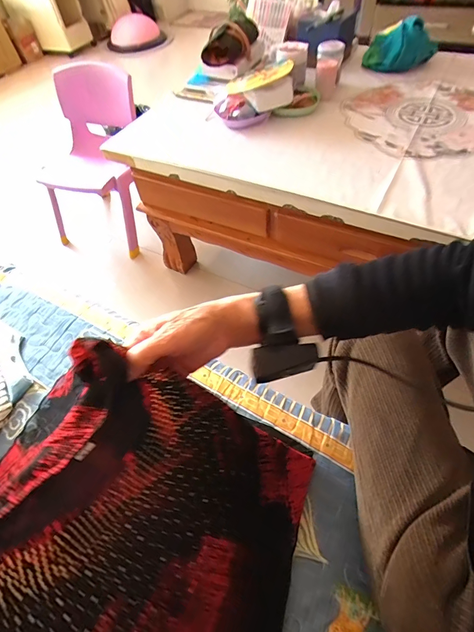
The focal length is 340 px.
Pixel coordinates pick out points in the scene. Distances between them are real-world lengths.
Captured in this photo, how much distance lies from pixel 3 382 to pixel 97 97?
41.45 inches

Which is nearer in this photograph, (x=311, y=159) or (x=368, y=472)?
(x=368, y=472)

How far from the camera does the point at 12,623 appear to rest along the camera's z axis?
0.220 metres

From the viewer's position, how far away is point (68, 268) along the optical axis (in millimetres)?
1291

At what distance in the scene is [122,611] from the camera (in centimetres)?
25.5

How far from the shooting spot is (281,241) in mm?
812

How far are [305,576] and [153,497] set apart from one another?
8.87 inches

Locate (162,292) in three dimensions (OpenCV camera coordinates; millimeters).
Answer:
(-274, -87, 1239)

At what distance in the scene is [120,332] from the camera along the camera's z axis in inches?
22.40

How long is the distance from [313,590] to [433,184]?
2.228 ft

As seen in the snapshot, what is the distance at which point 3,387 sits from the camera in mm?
513

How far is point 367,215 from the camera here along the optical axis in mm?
625

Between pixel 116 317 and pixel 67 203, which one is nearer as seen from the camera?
pixel 116 317

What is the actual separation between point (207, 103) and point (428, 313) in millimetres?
876

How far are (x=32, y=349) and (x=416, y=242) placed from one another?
27.55 inches

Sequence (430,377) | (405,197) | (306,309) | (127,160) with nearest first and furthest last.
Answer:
(306,309)
(430,377)
(405,197)
(127,160)

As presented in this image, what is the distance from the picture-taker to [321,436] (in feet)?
1.538

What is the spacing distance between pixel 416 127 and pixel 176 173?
580 mm

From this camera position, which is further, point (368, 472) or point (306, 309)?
point (368, 472)

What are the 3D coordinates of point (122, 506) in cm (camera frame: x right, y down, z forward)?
(-9.2, 15.4, 27.4)

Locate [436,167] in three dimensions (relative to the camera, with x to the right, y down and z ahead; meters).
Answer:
(0.407, -0.302, 0.691)

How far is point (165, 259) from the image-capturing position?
45.47 inches

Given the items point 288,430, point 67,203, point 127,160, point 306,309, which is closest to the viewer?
point 306,309
